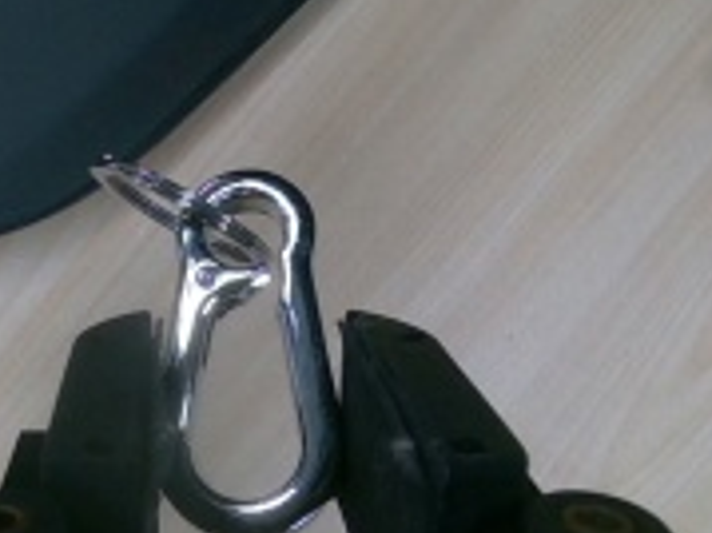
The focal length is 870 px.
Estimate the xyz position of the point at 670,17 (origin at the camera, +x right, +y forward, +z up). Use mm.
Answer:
(81, 260, 66)

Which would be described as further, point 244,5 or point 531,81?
point 531,81

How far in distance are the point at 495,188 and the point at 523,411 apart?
6.0cm

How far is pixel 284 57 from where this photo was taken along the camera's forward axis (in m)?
0.215

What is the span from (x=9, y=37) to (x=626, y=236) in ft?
0.556

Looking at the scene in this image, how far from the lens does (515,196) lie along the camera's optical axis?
0.242m

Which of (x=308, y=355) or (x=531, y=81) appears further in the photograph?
(x=531, y=81)

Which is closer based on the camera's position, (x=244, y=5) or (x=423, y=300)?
(x=244, y=5)

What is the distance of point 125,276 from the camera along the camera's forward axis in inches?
7.88

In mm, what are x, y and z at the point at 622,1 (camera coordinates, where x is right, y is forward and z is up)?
(68, 254, 69)

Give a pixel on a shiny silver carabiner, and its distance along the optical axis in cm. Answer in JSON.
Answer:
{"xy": [248, 355], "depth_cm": 21.3}

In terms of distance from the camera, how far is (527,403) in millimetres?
244

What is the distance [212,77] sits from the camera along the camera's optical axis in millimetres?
208

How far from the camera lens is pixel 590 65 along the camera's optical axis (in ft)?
0.820

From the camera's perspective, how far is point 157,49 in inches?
7.97

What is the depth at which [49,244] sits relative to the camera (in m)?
0.193

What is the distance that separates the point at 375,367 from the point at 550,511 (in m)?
0.024

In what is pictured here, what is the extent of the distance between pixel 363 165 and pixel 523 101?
0.047 m
